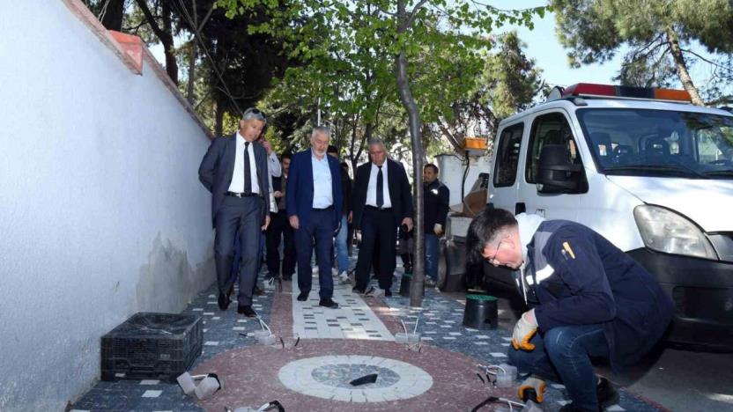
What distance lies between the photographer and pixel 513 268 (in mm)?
3463

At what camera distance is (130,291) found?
15.9 ft

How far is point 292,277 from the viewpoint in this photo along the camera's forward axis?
991 centimetres

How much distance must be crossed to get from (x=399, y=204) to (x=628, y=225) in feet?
13.0

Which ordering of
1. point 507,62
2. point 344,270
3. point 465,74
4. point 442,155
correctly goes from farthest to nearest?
1. point 507,62
2. point 442,155
3. point 465,74
4. point 344,270

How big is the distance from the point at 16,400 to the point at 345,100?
1435 cm

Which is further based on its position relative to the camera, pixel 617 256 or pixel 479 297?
pixel 479 297

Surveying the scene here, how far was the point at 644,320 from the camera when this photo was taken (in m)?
3.42

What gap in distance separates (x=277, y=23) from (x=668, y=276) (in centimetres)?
1031

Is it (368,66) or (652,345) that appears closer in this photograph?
(652,345)

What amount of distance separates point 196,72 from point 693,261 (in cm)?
2031

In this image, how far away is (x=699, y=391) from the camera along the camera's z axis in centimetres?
466

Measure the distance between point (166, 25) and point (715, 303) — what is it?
17660 millimetres

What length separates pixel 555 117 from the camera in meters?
6.27

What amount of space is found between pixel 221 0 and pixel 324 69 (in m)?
5.13

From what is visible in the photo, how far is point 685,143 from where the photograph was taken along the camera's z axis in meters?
5.61

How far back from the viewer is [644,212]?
15.2 feet

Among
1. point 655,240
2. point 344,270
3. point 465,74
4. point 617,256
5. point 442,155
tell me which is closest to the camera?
point 617,256

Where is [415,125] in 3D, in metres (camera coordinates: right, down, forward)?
(0.60, -0.99, 7.99)

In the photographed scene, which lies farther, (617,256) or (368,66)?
(368,66)

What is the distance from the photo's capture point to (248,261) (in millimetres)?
6574

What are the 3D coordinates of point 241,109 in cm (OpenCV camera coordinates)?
(-407, -315, 2119)

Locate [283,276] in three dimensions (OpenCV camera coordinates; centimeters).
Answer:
(-125, 106, 974)
